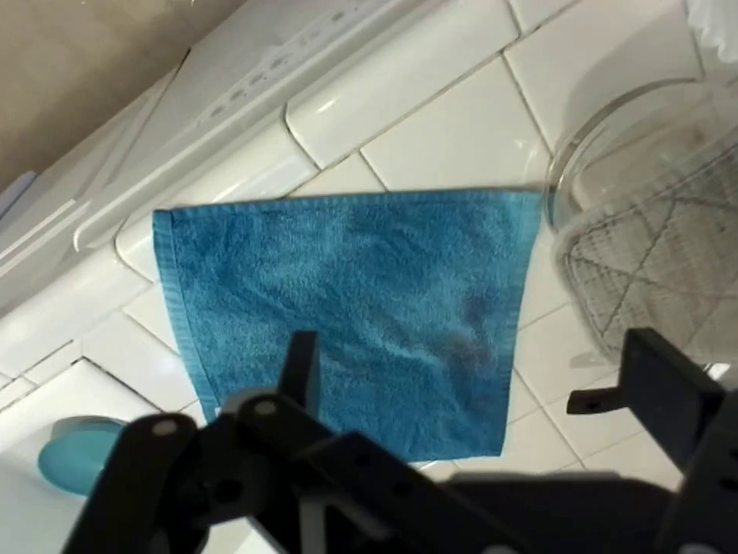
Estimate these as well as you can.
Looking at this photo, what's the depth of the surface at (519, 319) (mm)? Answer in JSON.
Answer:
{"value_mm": 493}
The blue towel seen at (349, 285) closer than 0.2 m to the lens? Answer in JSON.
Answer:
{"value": false}
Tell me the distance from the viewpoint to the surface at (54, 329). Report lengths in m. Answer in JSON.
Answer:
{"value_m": 0.44}
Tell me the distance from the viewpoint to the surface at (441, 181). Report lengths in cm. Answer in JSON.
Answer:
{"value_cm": 41}
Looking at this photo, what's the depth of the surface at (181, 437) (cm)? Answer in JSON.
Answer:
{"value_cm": 10}
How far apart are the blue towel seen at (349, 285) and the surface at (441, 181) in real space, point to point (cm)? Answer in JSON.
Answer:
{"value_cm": 11}
